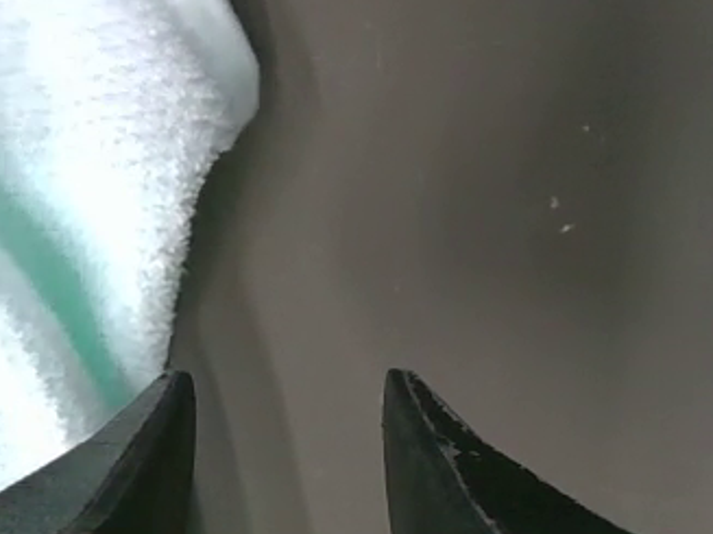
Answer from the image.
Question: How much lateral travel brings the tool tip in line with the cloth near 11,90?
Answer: 0.060 metres to the left

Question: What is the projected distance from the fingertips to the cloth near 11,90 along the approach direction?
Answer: ~0.067 metres

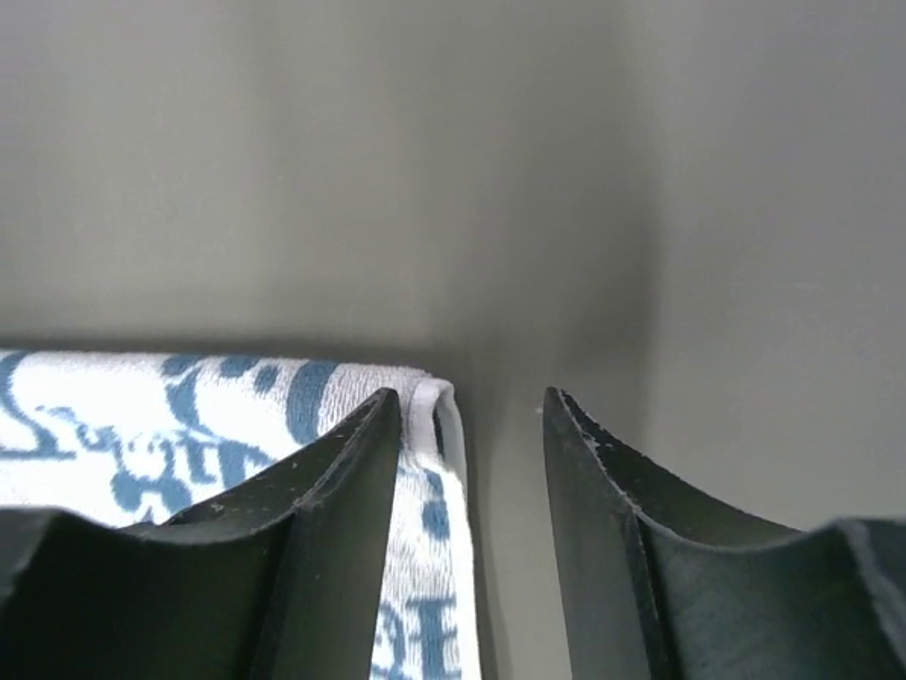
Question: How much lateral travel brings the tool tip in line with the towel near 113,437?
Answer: 0.120 metres to the left

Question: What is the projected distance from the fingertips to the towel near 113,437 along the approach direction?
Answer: ~0.016 metres

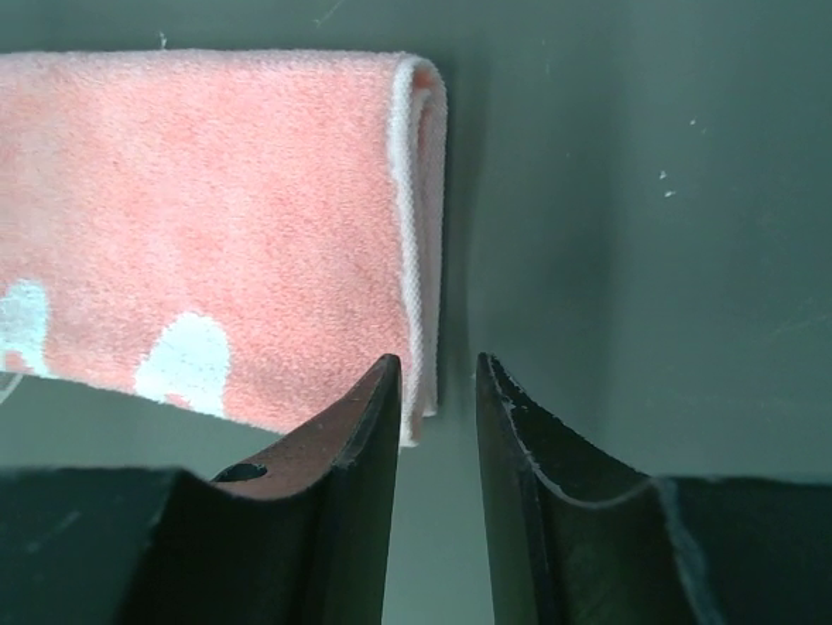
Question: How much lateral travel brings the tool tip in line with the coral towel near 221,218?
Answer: 0.069 metres to the left

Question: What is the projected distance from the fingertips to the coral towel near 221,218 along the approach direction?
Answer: ~0.050 metres

